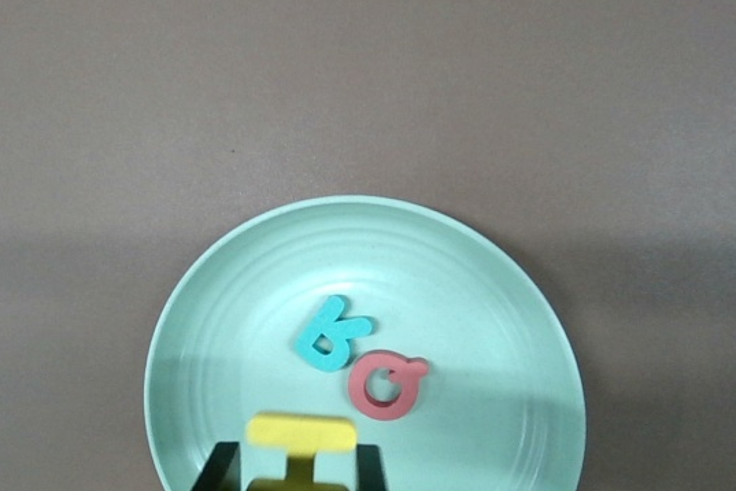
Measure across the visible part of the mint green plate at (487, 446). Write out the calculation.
Actual size ≈ 19.0 cm
Opposite edges: (156, 327), (581, 388)
Size in the image = sqrt((581 - 156)^2 + (388 - 327)^2) = 429 px
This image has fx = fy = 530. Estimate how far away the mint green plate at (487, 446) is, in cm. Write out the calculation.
Distance = focal length * actual size / size in the image = 530 * 19.0 / 429 = 23.5 cm
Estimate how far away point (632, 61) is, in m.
0.223
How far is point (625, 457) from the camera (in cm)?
24.0
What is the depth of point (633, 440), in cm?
23.9
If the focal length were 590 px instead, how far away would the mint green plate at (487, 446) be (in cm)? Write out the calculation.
Distance = focal length * actual size / size in the image = 590 * 19.0 / 429 = 26.1 cm
